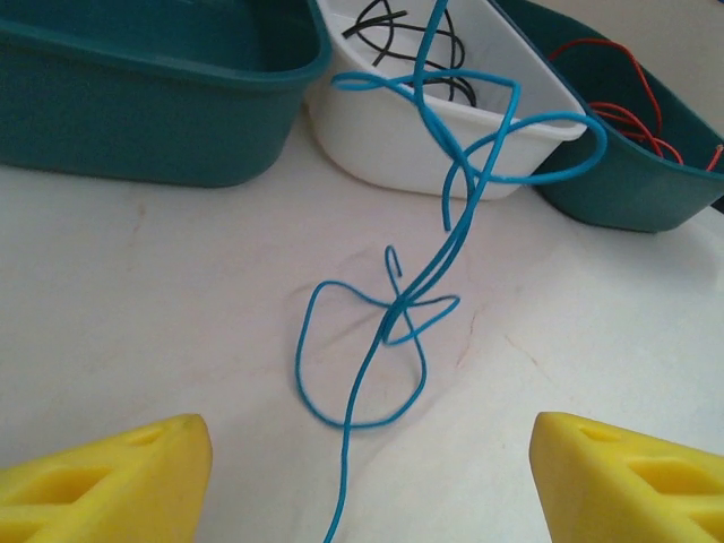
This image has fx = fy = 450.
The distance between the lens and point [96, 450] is 7 centimetres.
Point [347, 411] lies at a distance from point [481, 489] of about 6 centimetres.
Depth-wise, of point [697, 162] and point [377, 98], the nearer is point [377, 98].
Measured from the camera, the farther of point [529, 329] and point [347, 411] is point [529, 329].
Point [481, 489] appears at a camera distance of 16 centimetres.
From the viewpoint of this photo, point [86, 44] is 13 centimetres away.
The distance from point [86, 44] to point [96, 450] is 12 centimetres.
